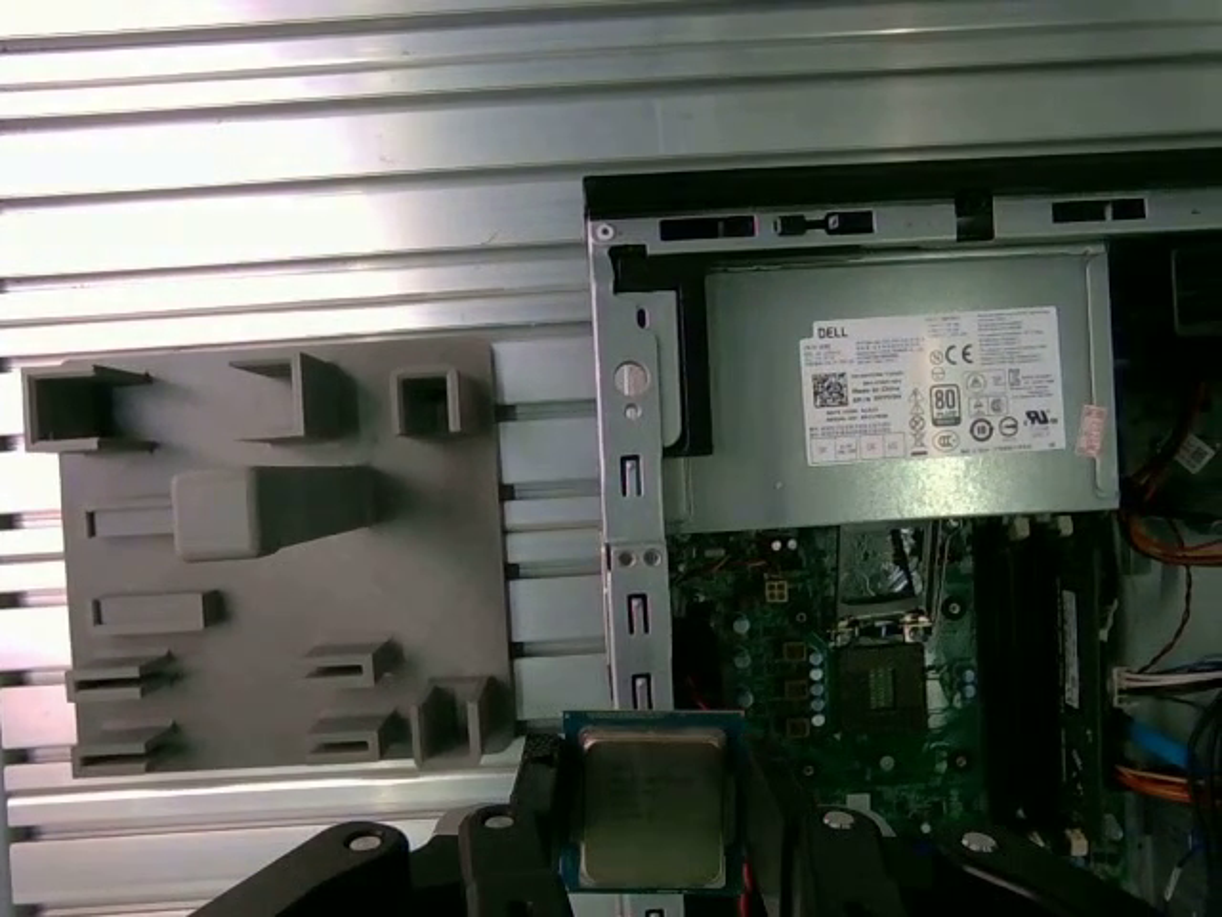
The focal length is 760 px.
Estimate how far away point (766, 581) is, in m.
0.36
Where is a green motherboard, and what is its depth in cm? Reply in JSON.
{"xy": [783, 633], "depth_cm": 36.3}
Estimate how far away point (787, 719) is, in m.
0.36
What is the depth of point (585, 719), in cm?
15.2
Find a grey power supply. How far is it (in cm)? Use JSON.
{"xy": [888, 392], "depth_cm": 22.2}
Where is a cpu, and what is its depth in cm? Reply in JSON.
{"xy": [653, 809], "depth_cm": 14.9}
